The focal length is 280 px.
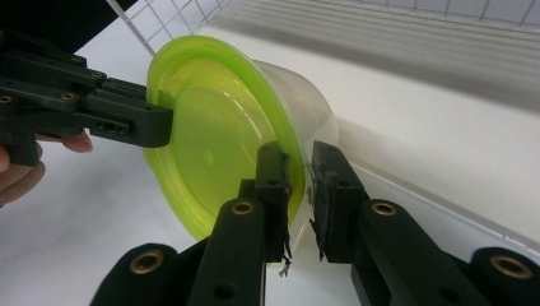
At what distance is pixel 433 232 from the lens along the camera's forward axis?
165 mm

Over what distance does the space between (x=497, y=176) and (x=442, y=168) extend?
0.027 m

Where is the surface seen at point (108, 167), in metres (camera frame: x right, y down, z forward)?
(-0.159, 0.015, 0.273)

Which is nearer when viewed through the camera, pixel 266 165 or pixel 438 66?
pixel 266 165

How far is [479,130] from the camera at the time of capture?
173 millimetres

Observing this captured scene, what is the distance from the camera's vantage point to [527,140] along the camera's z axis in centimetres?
16.1

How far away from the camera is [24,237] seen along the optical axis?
25.6cm

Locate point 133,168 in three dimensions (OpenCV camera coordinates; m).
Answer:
(-0.130, 0.015, 0.263)

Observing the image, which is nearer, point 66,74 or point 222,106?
point 222,106

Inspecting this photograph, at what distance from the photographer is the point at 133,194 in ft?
0.807

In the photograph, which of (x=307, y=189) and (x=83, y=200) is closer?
(x=307, y=189)

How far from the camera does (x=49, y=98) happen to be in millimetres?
133

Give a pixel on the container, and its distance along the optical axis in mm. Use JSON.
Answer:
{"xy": [223, 134], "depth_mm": 137}

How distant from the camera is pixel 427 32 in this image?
0.226 m

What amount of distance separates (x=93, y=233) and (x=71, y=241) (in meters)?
0.022

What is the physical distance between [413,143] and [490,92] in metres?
0.063

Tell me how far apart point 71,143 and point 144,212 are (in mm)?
78

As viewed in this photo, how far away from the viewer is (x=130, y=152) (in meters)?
0.275
